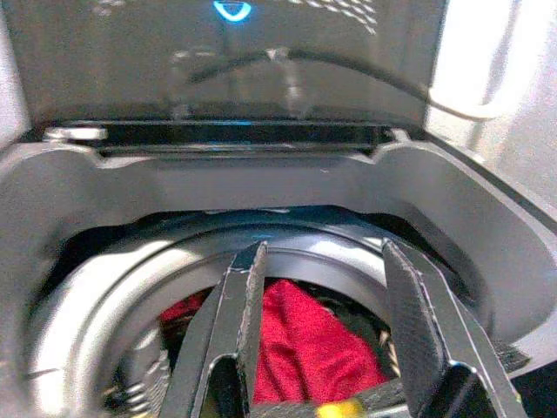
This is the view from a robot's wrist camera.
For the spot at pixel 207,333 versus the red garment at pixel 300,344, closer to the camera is the spot at pixel 207,333.
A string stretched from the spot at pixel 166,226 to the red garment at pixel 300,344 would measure 195 mm.
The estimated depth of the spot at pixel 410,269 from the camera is 87 mm.
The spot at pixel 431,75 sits 373 mm from the camera.
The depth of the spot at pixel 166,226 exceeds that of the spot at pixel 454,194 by 69 mm.
